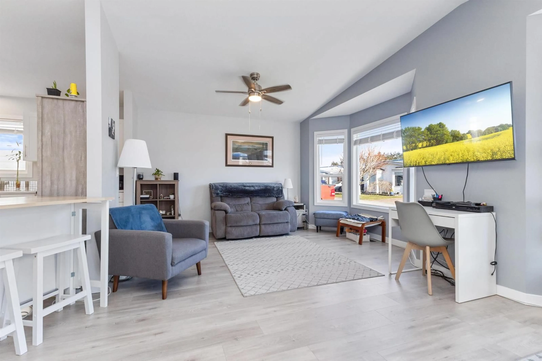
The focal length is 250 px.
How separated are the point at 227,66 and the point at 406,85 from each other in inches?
102

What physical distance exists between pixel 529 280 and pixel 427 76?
225 centimetres

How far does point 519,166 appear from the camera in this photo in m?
2.09

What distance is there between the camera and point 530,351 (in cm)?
148

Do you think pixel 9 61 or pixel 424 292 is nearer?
pixel 424 292

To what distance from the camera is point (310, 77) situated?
3.80 meters

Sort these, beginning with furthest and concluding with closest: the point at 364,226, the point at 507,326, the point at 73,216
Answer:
the point at 364,226 > the point at 73,216 > the point at 507,326

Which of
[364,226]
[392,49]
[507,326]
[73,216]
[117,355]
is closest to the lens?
[117,355]

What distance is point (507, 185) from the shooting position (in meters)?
2.17

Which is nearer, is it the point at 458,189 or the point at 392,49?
the point at 458,189

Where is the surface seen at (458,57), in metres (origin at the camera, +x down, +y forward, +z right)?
(-1.28, 2.55, 1.94)

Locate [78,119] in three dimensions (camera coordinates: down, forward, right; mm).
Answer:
(-591, 2387, -1863)

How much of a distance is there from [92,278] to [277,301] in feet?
5.77

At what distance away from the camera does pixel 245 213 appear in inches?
184

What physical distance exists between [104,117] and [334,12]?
2.45 metres

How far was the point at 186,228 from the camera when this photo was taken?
2846 mm

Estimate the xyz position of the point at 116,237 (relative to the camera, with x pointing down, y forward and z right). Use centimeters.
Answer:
(52, 223, -140)

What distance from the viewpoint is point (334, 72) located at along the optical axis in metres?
3.68

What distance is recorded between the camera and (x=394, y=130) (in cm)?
433

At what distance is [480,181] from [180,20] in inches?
132

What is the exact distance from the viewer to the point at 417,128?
2.87 m

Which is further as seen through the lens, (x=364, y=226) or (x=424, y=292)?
(x=364, y=226)

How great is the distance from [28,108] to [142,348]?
5.43 m
